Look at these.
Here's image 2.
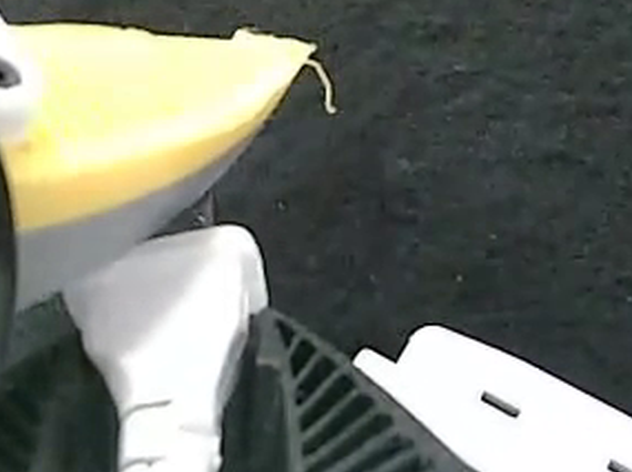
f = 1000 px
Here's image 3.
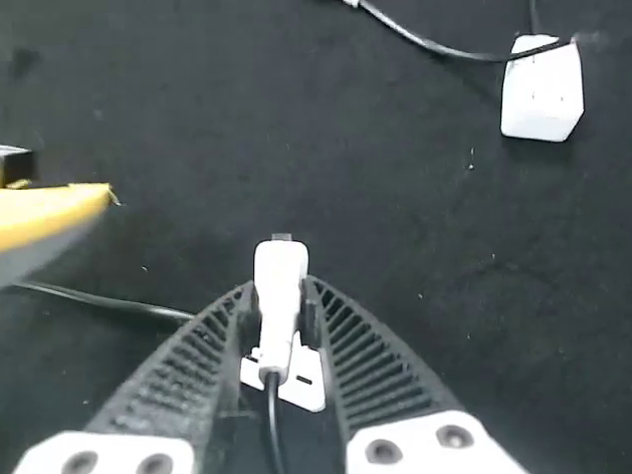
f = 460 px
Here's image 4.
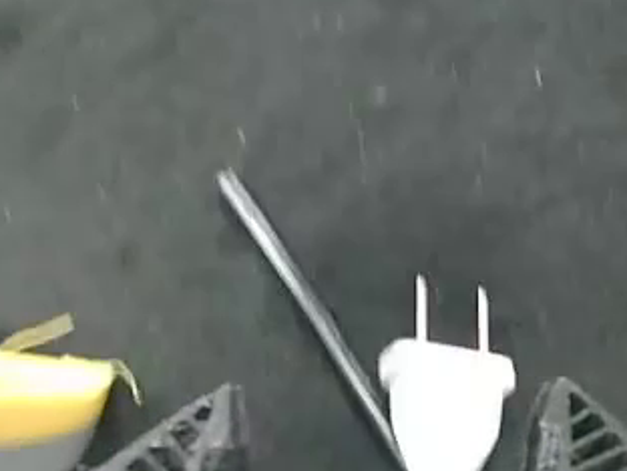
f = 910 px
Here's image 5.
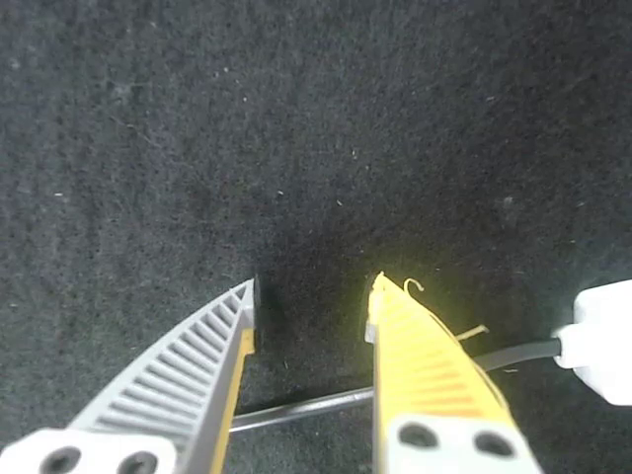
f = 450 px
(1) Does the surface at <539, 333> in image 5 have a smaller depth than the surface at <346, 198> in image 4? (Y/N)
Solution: Y
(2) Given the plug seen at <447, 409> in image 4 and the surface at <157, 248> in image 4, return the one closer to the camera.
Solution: plug seen at <447, 409> in image 4
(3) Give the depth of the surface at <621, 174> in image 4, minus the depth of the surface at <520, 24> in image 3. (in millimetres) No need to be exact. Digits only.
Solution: -58
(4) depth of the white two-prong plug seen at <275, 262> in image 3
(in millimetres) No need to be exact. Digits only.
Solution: 135
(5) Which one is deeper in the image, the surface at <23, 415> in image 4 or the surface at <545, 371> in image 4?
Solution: surface at <545, 371> in image 4
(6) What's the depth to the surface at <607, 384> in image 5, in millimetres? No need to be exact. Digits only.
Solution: 118
